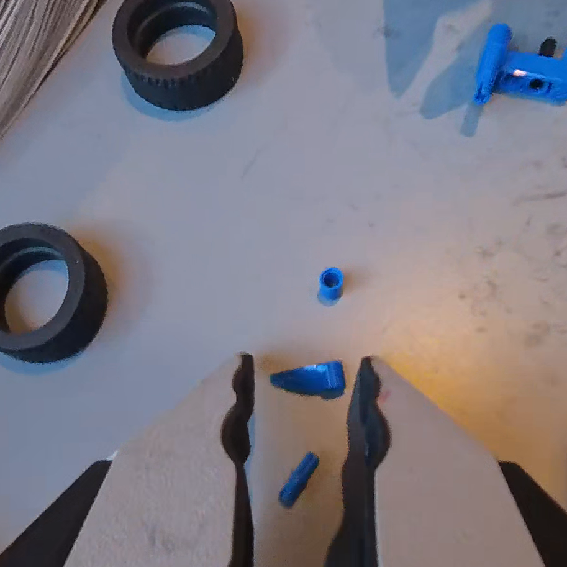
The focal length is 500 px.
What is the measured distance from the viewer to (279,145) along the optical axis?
189mm

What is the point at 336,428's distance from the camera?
145 mm

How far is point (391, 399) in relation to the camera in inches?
4.18

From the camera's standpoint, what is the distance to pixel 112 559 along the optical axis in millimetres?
68

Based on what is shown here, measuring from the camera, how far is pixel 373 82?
0.637 feet

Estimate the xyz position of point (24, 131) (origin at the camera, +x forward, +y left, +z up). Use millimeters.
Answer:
(205, 92, 49)

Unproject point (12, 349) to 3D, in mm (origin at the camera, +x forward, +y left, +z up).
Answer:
(154, 80, -22)

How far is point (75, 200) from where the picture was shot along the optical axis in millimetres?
191

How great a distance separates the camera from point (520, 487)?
0.260ft

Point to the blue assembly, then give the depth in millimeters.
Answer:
(527,66), 178 millimeters

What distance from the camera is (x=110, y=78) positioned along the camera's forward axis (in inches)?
8.26
